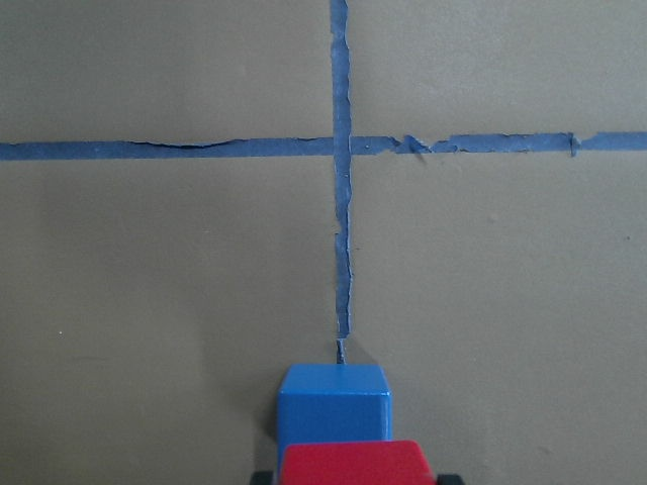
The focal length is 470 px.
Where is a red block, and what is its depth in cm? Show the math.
Position in the image: (355, 463)
Edges: (283, 462), (428, 462)
Size in pixels = 428 − 283 = 145 px
Physical size ≈ 4.9 cm
Distance from the camera = focal length × physical size ÷ size in pixels = 470 × 4.9 ÷ 145 = 15.9 cm
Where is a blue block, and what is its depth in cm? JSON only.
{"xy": [334, 399], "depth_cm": 20.4}
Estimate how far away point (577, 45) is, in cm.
25.6
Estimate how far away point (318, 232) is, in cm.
25.7
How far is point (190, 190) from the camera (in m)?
0.258
